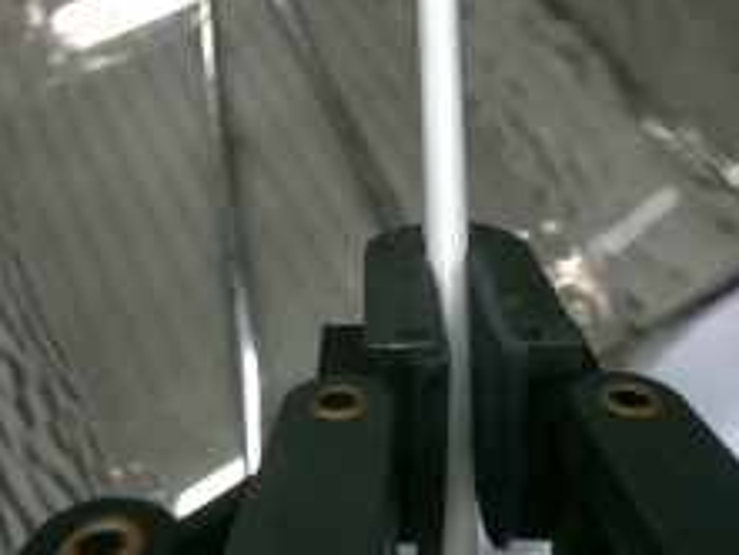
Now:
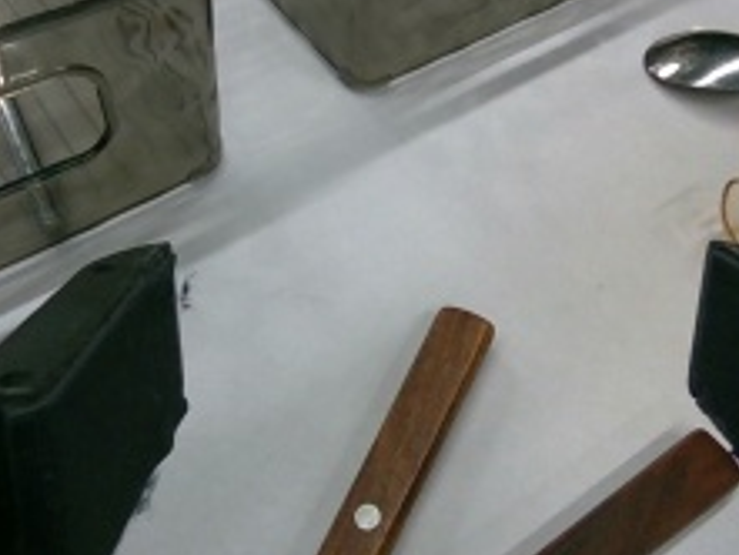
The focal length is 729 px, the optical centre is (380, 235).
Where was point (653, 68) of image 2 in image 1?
out of view
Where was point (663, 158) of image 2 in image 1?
out of view
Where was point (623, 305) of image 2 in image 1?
out of view
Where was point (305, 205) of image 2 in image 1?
out of view
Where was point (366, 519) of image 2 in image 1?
out of view
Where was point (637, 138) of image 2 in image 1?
out of view
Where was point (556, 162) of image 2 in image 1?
out of view
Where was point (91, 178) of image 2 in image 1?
hidden
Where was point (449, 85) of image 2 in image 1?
out of view
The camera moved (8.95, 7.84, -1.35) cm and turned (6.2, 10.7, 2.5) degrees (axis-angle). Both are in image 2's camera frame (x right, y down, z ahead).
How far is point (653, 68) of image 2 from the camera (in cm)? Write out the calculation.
Same point in image 1: out of view, so can't triangulate
Depth by eye ≈ 27.2 cm
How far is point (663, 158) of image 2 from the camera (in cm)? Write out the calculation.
Same point in image 1: out of view, so can't triangulate
Depth by eye ≈ 25.0 cm
